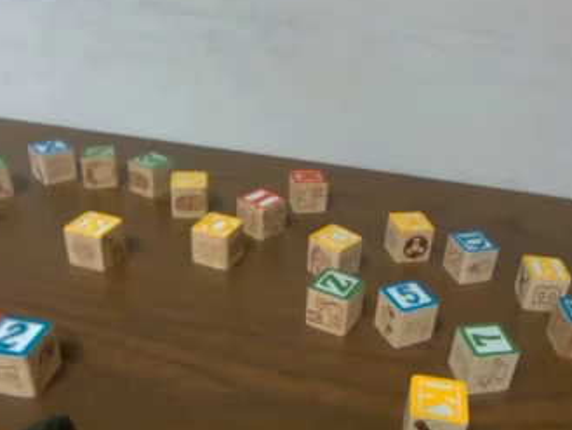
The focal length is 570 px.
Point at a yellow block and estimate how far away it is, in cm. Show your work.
Location: (435, 409)
Edges: (406, 413), (467, 422)
Size in pixels = √((467 − 406)² + (422 − 413)²) = 62 px
Actual size ≈ 3.2 cm
Distance = focal length × actual size / size in pixels = 570 × 3.2 / 62 = 29.4 cm
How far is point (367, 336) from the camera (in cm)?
37.4
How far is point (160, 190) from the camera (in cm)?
50.9
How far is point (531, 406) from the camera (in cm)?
34.3
